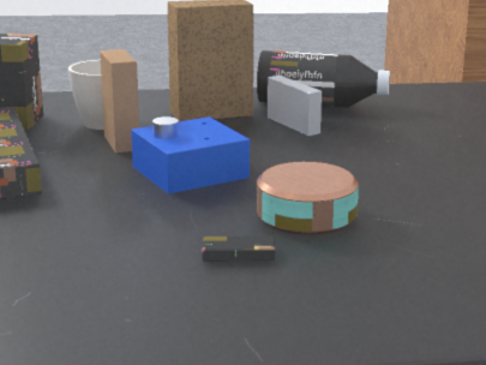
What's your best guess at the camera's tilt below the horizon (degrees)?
Roughly 21°.
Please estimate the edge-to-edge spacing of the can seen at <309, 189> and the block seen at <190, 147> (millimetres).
Roughly 61 millimeters.
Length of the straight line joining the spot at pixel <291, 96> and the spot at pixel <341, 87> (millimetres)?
Roughly 85 millimeters.
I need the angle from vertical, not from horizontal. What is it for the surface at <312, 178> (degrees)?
Roughly 90°.
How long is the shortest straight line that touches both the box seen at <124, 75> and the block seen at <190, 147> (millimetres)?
Roughly 39 millimeters.
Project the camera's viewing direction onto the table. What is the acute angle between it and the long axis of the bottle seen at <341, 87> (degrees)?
Roughly 78°.
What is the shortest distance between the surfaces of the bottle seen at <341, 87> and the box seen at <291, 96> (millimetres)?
Roughly 25 millimeters.
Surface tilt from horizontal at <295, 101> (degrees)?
Roughly 90°.
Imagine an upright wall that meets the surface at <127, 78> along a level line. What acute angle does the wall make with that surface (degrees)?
Roughly 0°.
